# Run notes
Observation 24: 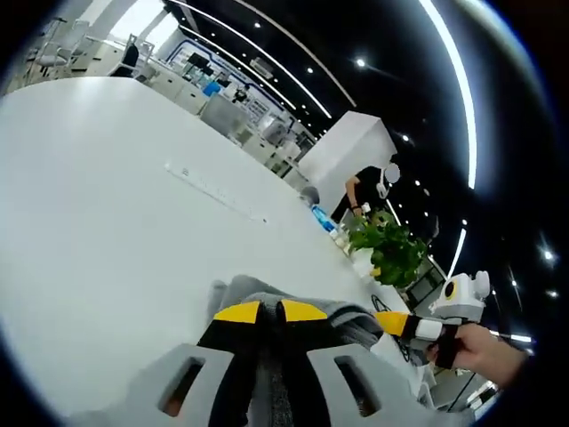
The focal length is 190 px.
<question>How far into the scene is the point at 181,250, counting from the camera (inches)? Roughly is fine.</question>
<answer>8 in</answer>
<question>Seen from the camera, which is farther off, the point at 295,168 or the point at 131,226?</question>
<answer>The point at 295,168</answer>
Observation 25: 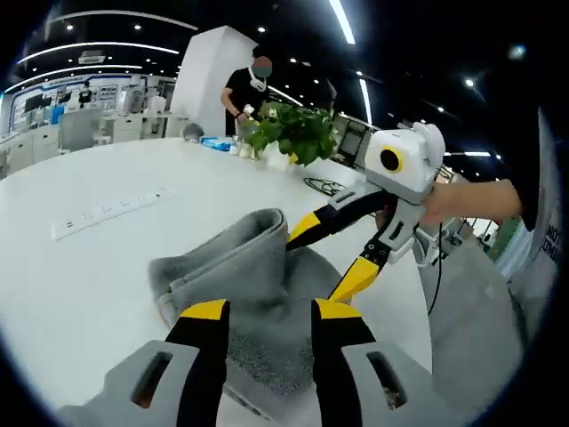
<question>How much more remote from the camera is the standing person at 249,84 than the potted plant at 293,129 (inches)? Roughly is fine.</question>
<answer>26 in</answer>
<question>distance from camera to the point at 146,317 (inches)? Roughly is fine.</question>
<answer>6 in</answer>
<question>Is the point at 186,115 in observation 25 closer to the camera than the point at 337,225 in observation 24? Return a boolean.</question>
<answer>False</answer>
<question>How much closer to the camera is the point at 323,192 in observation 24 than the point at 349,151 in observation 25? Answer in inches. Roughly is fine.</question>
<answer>82 in</answer>
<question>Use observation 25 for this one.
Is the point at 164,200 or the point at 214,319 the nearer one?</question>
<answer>The point at 214,319</answer>
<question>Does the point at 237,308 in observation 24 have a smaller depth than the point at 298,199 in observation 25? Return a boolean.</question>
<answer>True</answer>
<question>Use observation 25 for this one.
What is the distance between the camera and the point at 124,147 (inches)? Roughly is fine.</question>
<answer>21 in</answer>
